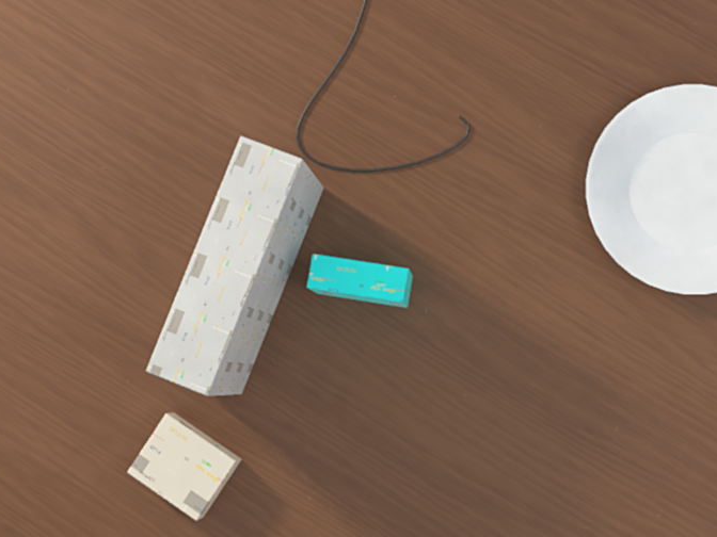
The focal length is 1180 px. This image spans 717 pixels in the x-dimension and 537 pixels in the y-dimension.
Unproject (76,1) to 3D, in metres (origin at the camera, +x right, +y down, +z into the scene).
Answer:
(-0.287, -0.272, 1.205)

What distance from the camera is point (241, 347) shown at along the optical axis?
3.495ft

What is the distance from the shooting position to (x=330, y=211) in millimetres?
1160

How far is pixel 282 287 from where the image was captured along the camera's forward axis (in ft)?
3.761

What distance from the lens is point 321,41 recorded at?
1.177m

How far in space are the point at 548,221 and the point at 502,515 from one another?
0.935ft

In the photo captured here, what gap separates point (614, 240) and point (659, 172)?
0.272 ft

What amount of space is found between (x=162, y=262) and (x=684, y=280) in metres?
0.505

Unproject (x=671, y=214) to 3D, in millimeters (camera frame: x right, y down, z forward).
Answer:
(300, -52, 1125)

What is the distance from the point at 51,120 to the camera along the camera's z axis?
119.5 cm

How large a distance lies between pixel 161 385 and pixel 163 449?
0.068 metres

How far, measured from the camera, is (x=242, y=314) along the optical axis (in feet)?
3.334

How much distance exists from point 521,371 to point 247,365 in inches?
10.31

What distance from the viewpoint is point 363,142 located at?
45.80 inches

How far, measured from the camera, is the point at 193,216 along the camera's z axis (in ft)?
3.846

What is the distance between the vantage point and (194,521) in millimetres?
1143

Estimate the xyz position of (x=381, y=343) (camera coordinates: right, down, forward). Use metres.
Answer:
(0.022, 0.073, 1.143)
